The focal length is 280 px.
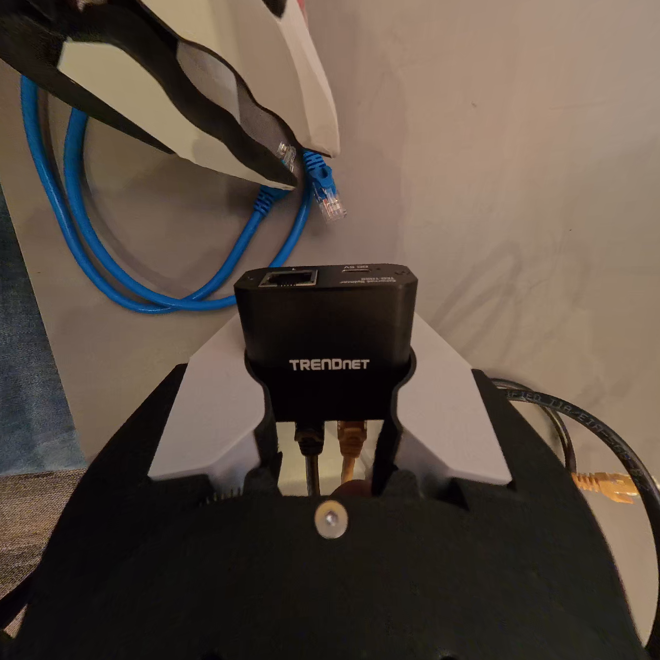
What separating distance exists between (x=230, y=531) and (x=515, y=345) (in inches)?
8.04

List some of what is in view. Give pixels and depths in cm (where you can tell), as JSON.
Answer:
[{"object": "grey tabletop", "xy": [500, 178], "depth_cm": 17.1}, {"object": "black cable", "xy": [586, 415]}, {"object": "blue cord", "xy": [107, 278]}, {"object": "blue plug", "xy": [328, 200], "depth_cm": 15.2}, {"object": "loose orange plug", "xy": [603, 485], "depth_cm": 17.5}, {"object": "black switch", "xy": [327, 318], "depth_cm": 8.0}]

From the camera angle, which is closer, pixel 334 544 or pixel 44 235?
pixel 334 544

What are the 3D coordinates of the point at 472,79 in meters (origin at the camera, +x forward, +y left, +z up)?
(0.161, -0.083, 0.145)

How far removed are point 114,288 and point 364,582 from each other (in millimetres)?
198

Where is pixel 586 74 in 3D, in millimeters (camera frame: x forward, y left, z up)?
(163, -151, 150)

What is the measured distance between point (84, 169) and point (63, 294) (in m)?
0.07

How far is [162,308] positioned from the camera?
0.17m

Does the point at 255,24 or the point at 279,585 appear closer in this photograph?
the point at 279,585

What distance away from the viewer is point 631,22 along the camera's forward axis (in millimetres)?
159

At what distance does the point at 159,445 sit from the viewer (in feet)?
0.21

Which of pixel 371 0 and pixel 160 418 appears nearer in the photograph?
pixel 160 418

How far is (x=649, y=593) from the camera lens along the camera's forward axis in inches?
9.18

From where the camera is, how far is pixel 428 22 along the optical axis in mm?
154

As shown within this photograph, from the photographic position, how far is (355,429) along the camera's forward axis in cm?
10.3

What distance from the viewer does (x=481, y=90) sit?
162 mm

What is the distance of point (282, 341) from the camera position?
0.08 m

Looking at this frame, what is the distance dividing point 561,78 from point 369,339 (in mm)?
211
